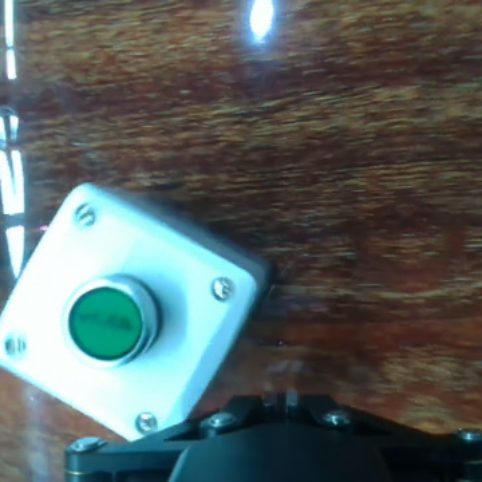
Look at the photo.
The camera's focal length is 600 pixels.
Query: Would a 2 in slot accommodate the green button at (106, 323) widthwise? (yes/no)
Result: Yes.
